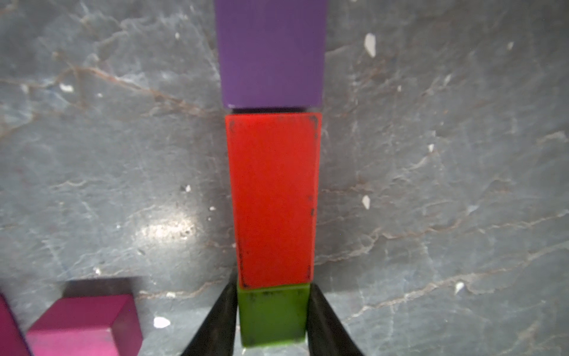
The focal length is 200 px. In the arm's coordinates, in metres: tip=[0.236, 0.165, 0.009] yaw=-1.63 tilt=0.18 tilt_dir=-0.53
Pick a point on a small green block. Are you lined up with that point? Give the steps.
Small green block: pixel (272, 314)
Spot straight below the gripper: (275, 292)
Gap right in the image ≈ -0.002 m
Gap up in the image ≈ 0.004 m
Image right, in the arm's axes = (cos(yaw), sin(yaw)) = (cos(-1.63), sin(-1.63)) = (-0.059, -0.998)
Image up, in the arm's axes = (-sin(yaw), cos(yaw)) = (0.998, -0.059)
Move = gap right · image right + gap up · image up = -0.002 · (-0.059, -0.998) + 0.004 · (0.998, -0.059) = (0.004, 0.002) m
Target = tip + move = (0.236, 0.165) + (0.004, 0.002) = (0.240, 0.167) m
Distance to move = √(0.004² + 0.002²) = 0.004 m
Lined up (within 0.02 m)? 0.004 < 0.02, so yes
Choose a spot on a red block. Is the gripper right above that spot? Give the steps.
Red block: pixel (274, 200)
Spot straight below the gripper: (275, 292)
Gap right in the image ≈ -0.002 m
Gap up in the image ≈ 0.051 m
Image right, in the arm's axes = (cos(yaw), sin(yaw)) = (cos(-1.63), sin(-1.63)) = (-0.059, -0.998)
Image up, in the arm's axes = (-sin(yaw), cos(yaw)) = (0.998, -0.059)
Move = gap right · image right + gap up · image up = -0.002 · (-0.059, -0.998) + 0.051 · (0.998, -0.059) = (0.051, -0.001) m
Target = tip + move = (0.236, 0.165) + (0.051, -0.001) = (0.287, 0.164) m
Distance to move = √(0.051² + (-0.001)²) = 0.051 m
Lined up (within 0.02 m)? 0.051 ≥ 0.02, so no
